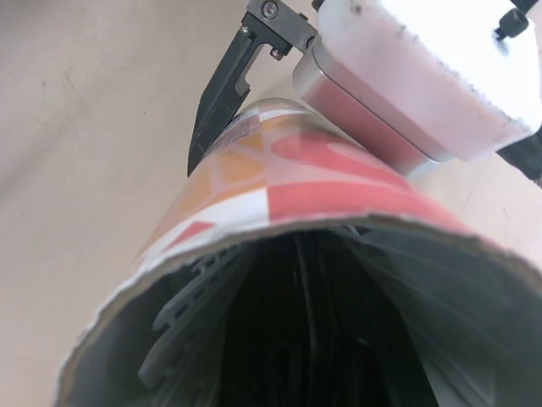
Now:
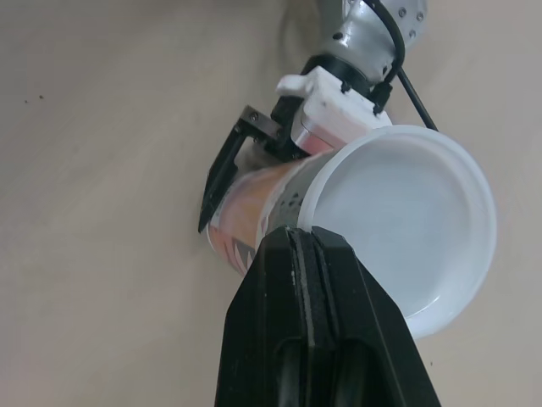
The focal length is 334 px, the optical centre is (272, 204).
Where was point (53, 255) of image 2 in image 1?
out of view
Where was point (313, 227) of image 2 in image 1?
moved
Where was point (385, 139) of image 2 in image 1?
moved
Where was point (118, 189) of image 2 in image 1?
out of view
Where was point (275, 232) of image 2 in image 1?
on the gripper
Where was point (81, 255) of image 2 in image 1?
out of view
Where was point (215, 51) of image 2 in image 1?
out of view
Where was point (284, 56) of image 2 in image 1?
out of view
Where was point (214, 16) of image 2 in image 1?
out of view
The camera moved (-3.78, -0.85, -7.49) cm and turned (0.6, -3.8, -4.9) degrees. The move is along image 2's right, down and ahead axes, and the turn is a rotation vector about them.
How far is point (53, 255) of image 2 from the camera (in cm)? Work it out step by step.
Match in image 1: out of view, so can't triangulate
Depth by eye ~ 20.0 cm
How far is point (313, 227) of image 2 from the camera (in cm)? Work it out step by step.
Match in image 1: it moved, so can't triangulate
Depth by eye ~ 9.2 cm
